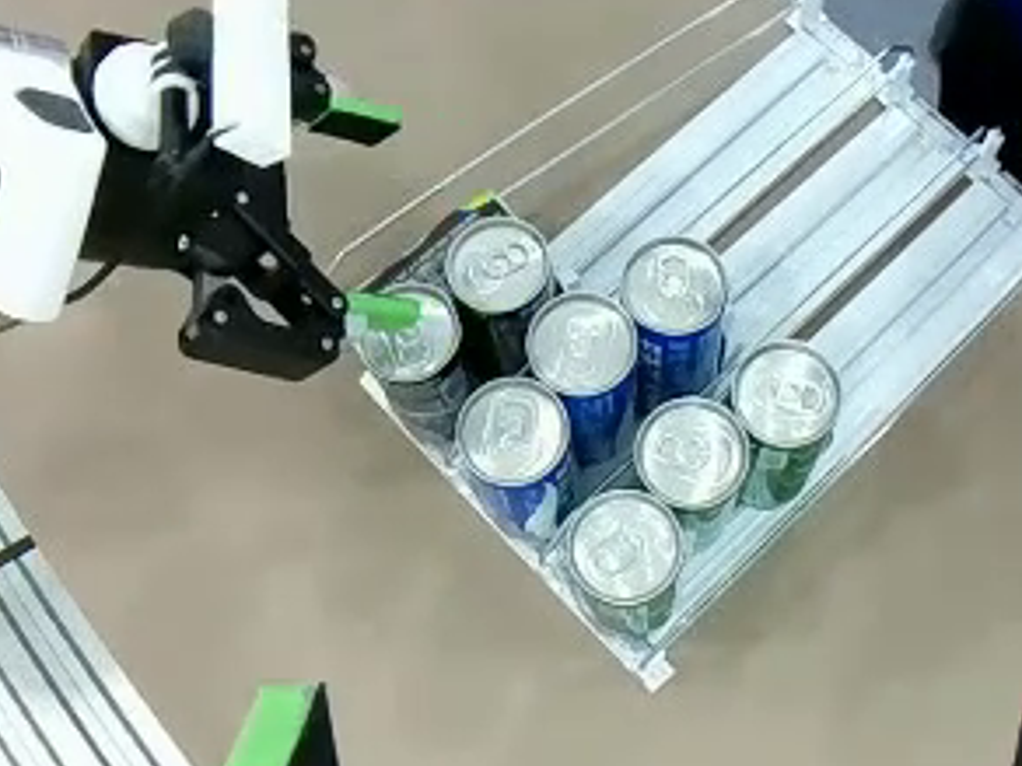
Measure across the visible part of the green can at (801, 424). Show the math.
Physical size ≈ 4.2 cm
Endpoints: (743, 424), (834, 424)
Size in pixels = 834 - 743 = 91 px
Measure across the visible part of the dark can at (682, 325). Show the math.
Physical size ≈ 4.1 cm
Endpoints: (635, 325), (722, 325)
Size in pixels = 722 - 635 = 87 px
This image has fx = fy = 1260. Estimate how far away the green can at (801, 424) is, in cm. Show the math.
Depth = focal length · physical size / size in pixels = 1260 · 4.2 / 91 = 58.2 cm
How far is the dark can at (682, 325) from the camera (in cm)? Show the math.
Depth = focal length · physical size / size in pixels = 1260 · 4.1 / 87 = 59.4 cm
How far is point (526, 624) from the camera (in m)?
0.684
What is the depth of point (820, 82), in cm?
78.7
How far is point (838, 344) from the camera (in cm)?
73.0
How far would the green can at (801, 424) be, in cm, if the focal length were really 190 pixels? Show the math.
Depth = focal length · physical size / size in pixels = 190 · 4.2 / 91 = 8.8 cm
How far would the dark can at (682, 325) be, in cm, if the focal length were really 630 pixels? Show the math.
Depth = focal length · physical size / size in pixels = 630 · 4.1 / 87 = 29.7 cm
